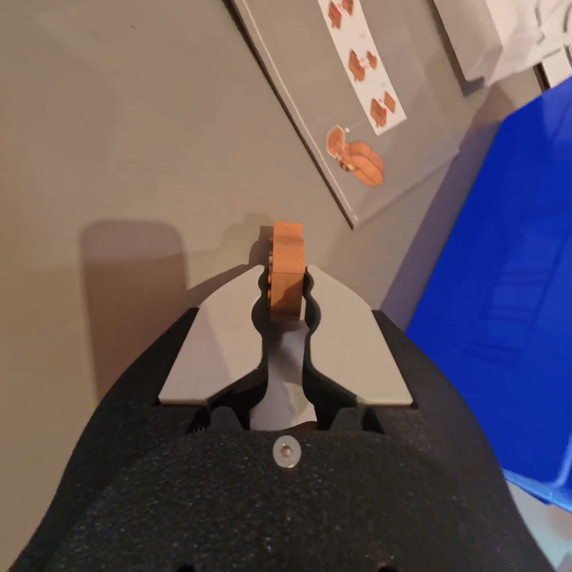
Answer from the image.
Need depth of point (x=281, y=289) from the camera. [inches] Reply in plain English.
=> Point (x=281, y=289) lies at roughly 4.8 in from the camera.
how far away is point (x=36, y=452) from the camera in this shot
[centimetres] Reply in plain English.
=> In this image, the depth of point (x=36, y=452) is roughly 11.8 cm.
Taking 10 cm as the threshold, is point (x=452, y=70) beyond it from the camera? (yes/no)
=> yes
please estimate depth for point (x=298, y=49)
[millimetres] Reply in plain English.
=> From the lens, point (x=298, y=49) is about 155 mm away.
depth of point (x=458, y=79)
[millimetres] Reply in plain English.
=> Measured from the camera, point (x=458, y=79) is 205 mm away.
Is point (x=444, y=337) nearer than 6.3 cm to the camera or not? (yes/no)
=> no
